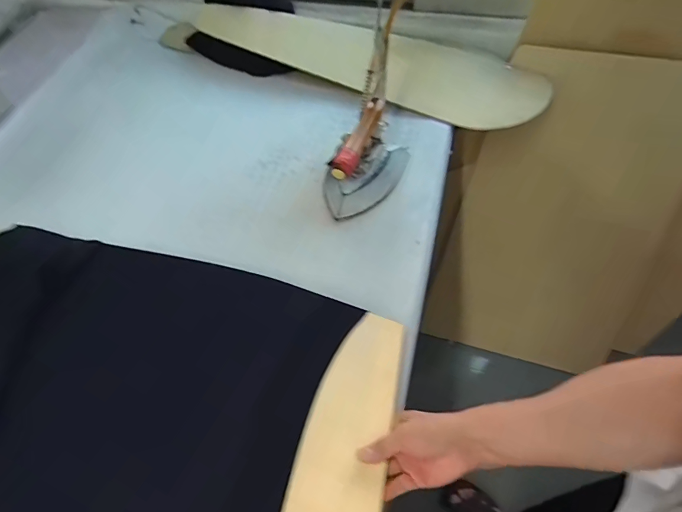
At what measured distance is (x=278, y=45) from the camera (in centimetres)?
90.0

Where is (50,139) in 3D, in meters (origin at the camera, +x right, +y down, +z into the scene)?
(-0.554, -0.223, 0.775)

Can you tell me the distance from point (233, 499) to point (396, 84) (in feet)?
3.18

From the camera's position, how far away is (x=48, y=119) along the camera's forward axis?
2.548 feet

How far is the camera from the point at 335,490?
454 mm

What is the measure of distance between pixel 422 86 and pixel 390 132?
33.7cm

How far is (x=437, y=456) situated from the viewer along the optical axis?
0.44 m

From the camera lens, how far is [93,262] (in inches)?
25.47

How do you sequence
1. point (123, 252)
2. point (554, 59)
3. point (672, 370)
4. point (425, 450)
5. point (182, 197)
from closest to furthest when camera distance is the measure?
1. point (672, 370)
2. point (425, 450)
3. point (123, 252)
4. point (182, 197)
5. point (554, 59)

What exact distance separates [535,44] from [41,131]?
1.04 m

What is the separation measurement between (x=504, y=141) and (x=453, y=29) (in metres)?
0.52

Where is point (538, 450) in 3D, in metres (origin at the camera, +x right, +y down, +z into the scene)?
(0.193, 0.190, 0.397)

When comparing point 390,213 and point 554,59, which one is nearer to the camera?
point 390,213

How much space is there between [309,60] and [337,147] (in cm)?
26.0

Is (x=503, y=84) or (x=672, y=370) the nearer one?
(x=672, y=370)

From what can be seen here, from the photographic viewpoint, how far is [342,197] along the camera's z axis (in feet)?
2.28

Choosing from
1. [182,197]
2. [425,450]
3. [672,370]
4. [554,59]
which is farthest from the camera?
[554,59]

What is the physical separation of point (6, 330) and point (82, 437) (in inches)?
10.70

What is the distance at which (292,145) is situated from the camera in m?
0.78

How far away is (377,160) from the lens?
732mm

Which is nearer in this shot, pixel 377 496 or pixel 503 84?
pixel 377 496

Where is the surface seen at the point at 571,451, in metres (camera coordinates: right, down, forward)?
(0.217, 0.184, 0.383)

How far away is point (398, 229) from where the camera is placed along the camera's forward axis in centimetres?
68.4
